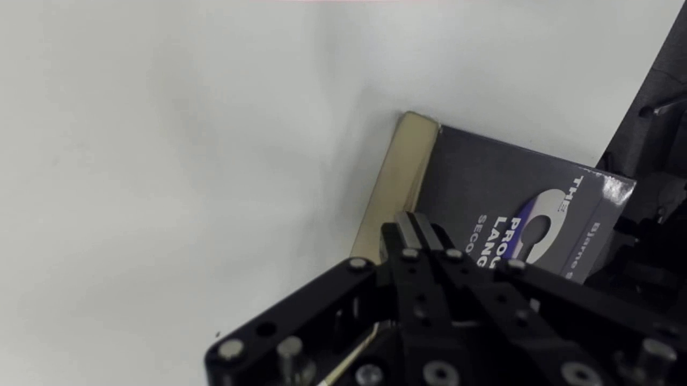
In three-dimensional space, how far apart are the spot at (161, 364) and the spot at (673, 132)? Give it in centimeters. -> 281.1 cm
Depth comparison between the spot at (96, 53) and the spot at (161, 364): which is farther? -> the spot at (161, 364)
how far away is the spot at (444, 114) from the camera in this shot
Give it in centimeters. -> 19.5 cm
Is the spot at (680, 84) further back in the scene than the spot at (184, 325)? (Y/N) -> Y
Need depth of the spot at (673, 132) from the camera. Give it in centimeters. -> 210.2 cm
